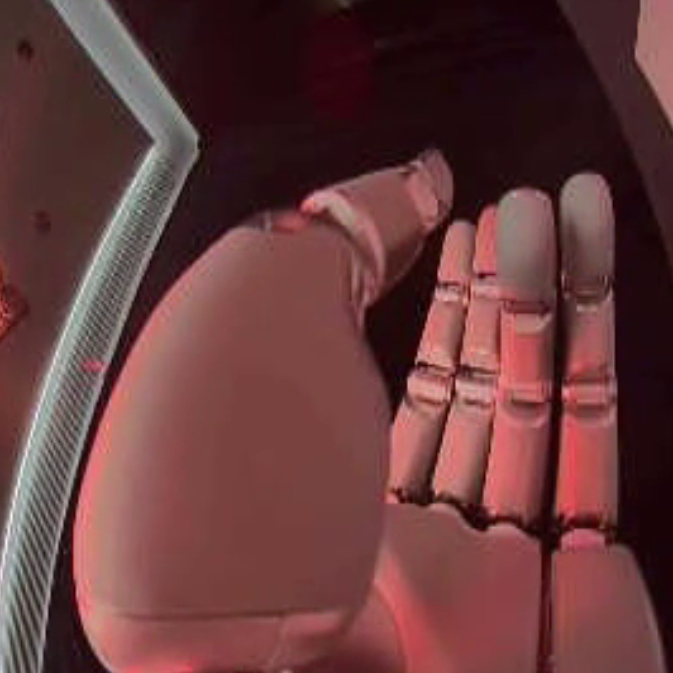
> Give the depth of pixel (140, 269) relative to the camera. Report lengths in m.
1.65 m
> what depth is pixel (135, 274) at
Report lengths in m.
1.63 m
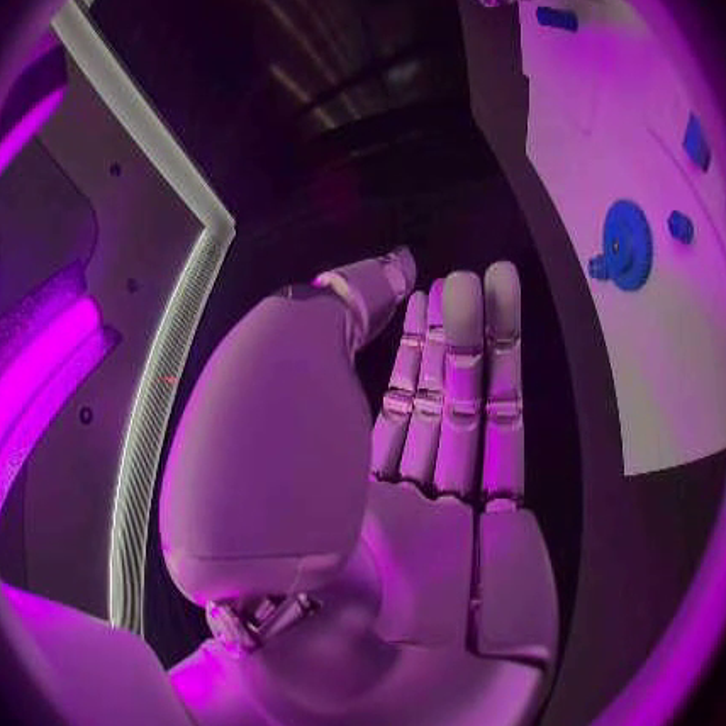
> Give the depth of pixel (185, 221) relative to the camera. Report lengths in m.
1.35 m
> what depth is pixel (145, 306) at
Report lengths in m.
1.14 m
